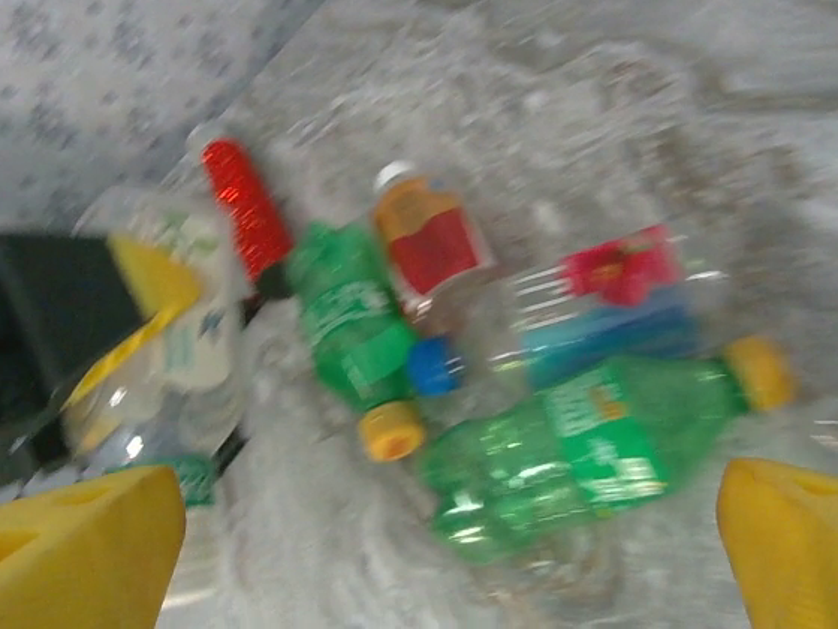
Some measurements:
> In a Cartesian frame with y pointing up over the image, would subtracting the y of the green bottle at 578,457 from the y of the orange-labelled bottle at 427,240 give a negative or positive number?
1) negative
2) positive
2
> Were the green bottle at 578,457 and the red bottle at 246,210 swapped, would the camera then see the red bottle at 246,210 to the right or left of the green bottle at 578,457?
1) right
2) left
1
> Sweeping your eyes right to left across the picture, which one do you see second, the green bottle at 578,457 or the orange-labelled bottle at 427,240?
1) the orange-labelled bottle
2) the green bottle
1
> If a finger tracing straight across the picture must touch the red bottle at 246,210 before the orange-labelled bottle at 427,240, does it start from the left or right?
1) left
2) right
1
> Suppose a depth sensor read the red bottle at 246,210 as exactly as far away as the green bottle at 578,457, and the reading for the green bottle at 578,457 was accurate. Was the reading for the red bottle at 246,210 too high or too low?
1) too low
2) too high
1
